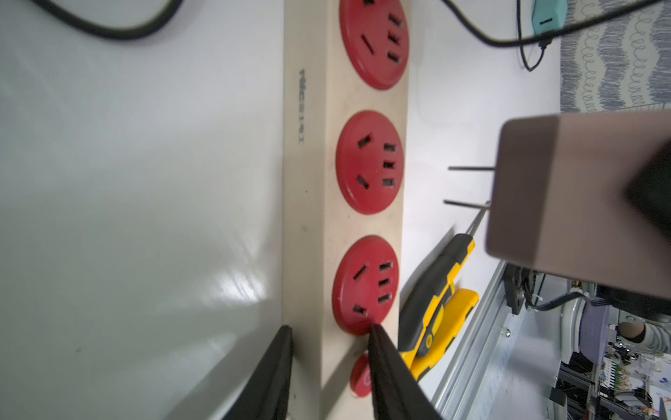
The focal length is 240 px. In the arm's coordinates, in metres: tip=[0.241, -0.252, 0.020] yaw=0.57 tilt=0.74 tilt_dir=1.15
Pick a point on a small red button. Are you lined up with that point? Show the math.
Small red button: at (359, 378)
Going straight down, the gripper lands at: (331, 337)
Offset right in the picture: about 0.004 m
Offset up in the picture: about -0.011 m
Picture right, in the arm's axes = (cos(yaw), sin(yaw)) = (cos(0.57), sin(0.57)) = (0.842, 0.540)
Picture up, in the arm's axes = (-sin(yaw), cos(yaw)) = (-0.540, 0.842)
Move = offset right * picture right + offset up * picture up = 0.004 * (0.842, 0.540) + (-0.011) * (-0.540, 0.842) = (0.009, -0.007) m
New position = tip + move = (0.241, -0.252) + (0.009, -0.007) = (0.250, -0.259) m
Length of the move = sqrt(0.009^2 + (-0.007)^2) = 0.011 m
Lined up (within 0.02 m)? 0.011 < 0.02, so yes
